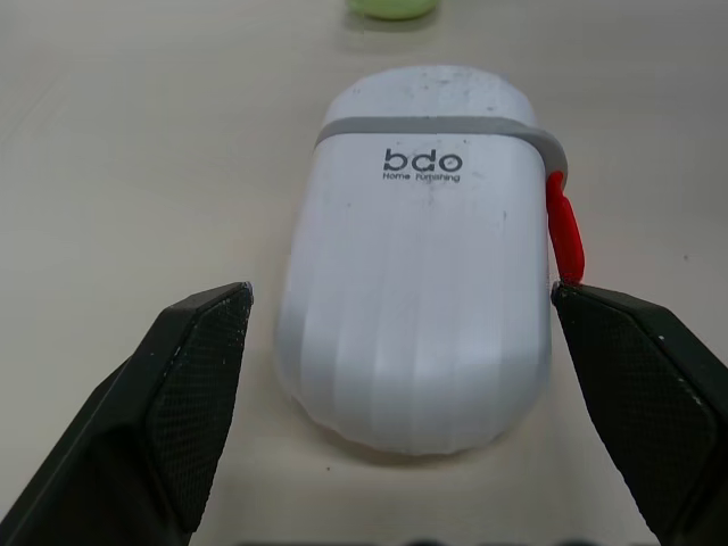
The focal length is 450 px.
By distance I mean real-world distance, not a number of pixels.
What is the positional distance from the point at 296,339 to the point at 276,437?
0.090 ft

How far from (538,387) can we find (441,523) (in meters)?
0.034

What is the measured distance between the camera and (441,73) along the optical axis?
13.1 centimetres

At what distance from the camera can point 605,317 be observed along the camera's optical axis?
81mm

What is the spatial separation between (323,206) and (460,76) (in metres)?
0.060

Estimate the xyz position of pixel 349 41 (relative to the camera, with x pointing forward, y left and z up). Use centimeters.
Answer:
(20.8, 0.7, 10.9)

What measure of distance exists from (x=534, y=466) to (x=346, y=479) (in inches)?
1.55

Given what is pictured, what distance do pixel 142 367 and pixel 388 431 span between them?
0.148ft

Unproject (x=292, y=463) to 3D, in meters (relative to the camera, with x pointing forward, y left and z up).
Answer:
(0.097, 0.016, -0.041)

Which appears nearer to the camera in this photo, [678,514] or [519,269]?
[678,514]

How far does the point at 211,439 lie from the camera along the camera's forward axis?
77mm

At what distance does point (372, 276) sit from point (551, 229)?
54 mm

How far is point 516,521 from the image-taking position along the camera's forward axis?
0.281 feet

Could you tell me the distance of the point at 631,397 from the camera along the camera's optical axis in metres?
0.073

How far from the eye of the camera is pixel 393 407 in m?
0.083

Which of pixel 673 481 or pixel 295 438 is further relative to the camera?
pixel 295 438

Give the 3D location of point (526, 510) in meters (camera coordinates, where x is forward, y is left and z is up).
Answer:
(0.086, -0.031, -0.046)

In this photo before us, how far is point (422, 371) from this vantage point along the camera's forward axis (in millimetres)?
82

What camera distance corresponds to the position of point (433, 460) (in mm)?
98

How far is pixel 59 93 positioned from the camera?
218 mm

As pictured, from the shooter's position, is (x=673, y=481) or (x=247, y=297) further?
(x=247, y=297)
